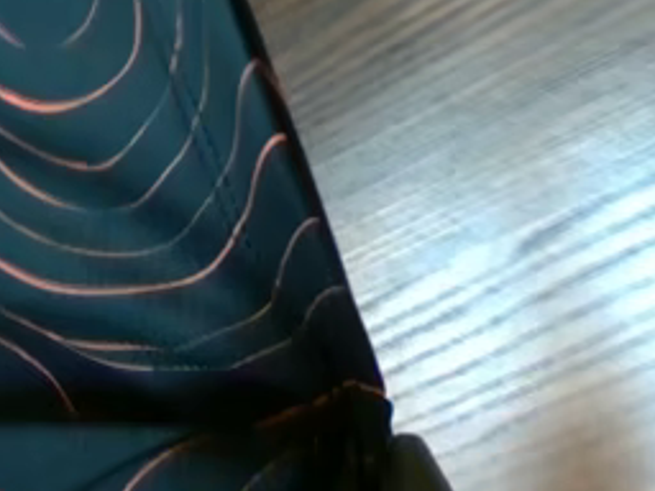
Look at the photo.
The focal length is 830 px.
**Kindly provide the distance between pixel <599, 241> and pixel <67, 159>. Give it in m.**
0.160 m.

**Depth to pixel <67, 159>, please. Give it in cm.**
24.5 cm.

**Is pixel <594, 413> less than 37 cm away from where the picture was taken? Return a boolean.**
True

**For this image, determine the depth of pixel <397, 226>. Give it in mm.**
258 mm.

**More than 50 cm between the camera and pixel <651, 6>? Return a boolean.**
False

